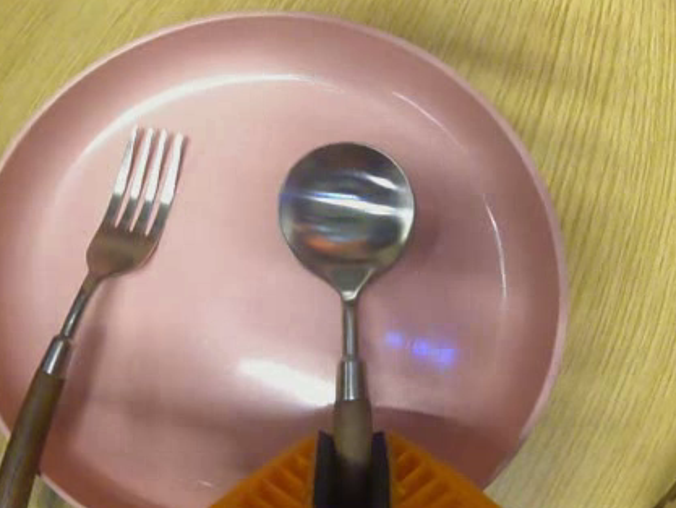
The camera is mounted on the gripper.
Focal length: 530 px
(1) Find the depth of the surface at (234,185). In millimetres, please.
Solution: 193 mm from the camera.
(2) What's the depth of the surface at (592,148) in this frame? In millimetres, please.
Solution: The depth is 199 mm.
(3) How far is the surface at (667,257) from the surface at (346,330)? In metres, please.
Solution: Looks like 0.14 m.
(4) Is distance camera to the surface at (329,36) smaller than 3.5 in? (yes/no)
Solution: no
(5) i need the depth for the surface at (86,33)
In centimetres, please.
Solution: That's 22 cm.
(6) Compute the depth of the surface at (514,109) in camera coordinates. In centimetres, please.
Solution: It's roughly 20 cm from the lens.
